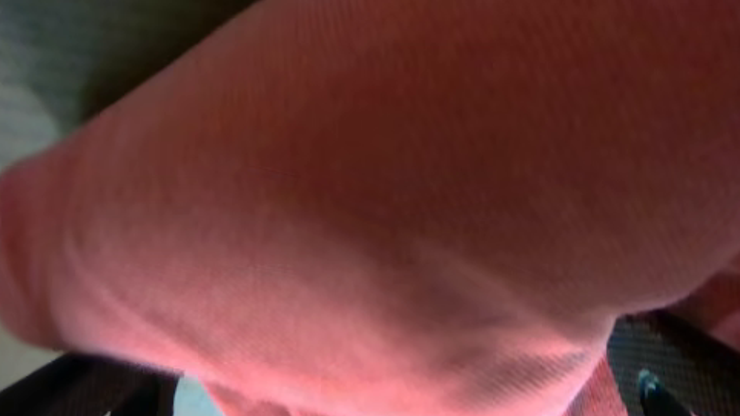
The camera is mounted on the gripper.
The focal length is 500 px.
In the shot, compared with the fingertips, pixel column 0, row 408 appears lower.
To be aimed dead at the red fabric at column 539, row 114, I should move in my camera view up.
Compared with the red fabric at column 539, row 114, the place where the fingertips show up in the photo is lower.
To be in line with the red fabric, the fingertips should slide 1.8 cm to the right.
